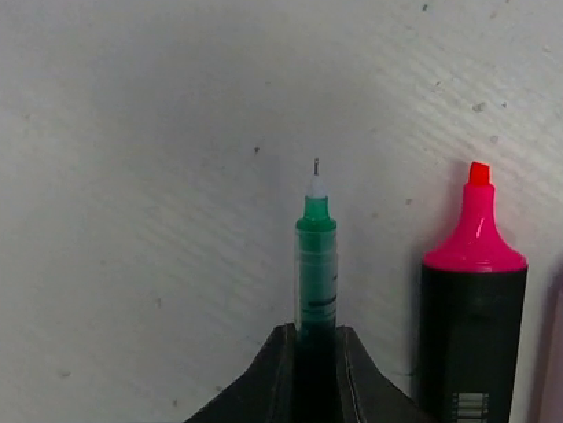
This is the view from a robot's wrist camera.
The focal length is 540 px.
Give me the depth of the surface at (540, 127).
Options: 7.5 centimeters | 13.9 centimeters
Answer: 13.9 centimeters
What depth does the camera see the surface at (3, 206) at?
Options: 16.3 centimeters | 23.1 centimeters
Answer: 16.3 centimeters
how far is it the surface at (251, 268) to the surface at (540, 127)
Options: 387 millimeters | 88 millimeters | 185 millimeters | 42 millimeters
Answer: 88 millimeters
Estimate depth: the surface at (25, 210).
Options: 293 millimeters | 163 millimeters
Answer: 163 millimeters
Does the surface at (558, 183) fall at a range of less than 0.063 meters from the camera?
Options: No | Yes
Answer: No
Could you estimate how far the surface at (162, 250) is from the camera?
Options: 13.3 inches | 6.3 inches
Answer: 6.3 inches
